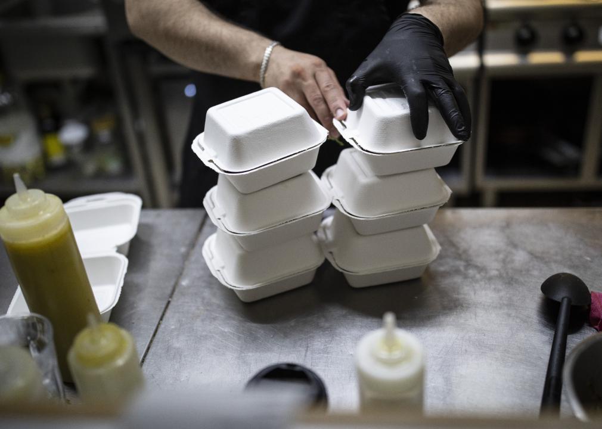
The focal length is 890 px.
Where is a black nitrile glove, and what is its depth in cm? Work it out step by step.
Location: (415, 74)
Edge pixels: (381, 40), (469, 136)
Apparent size = √((469 − 381)² + (136 − 40)²) = 130 px
True size ≈ 16.7 cm
Distance = focal length × true size / apparent size = 890 × 16.7 / 130 = 114.3 cm
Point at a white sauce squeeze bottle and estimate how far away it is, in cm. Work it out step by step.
Location: (390, 368)
Edge pixels: (385, 313), (394, 408)
Apparent size = √((394 − 385)² + (408 − 313)²) = 95 px
True size ≈ 9.0 cm
Distance = focal length × true size / apparent size = 890 × 9.0 / 95 = 84.3 cm
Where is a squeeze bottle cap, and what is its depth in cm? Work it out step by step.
Location: (99, 344)
Edge pixels: (70, 353), (123, 335)
Apparent size = √((123 − 70)² + (353 − 335)²) = 56 px
True size ≈ 5.5 cm
Distance = focal length × true size / apparent size = 890 × 5.5 / 56 = 87.4 cm
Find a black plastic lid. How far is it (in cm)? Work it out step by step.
Location: (292, 378)
Edge pixels: (258, 371), (325, 389)
Apparent size = √((325 − 258)² + (389 − 371)²) = 69 px
True size ≈ 7.6 cm
Distance = focal length × true size / apparent size = 890 × 7.6 / 69 = 98.0 cm
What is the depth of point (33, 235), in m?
0.98
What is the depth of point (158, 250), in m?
1.35
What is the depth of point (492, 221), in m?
1.36
